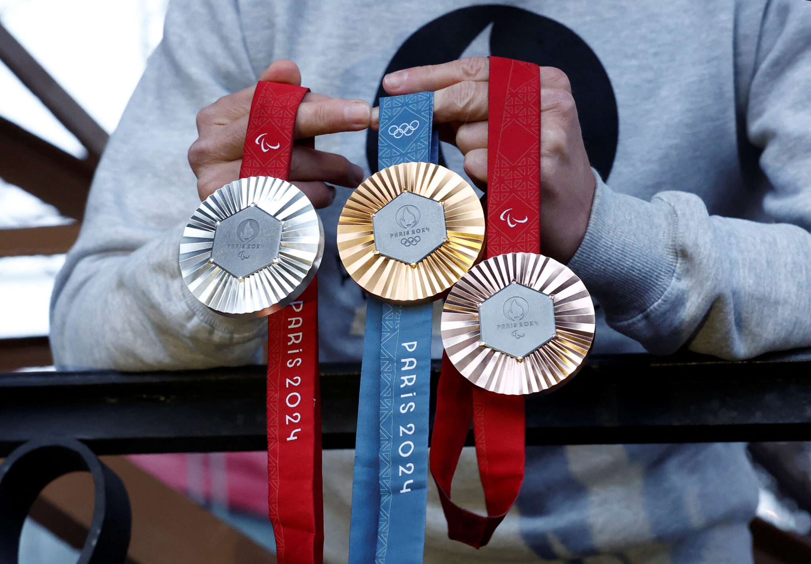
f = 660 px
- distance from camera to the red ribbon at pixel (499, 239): 14.0 inches
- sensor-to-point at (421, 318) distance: 14.1 inches
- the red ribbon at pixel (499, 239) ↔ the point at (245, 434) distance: 7.8 inches
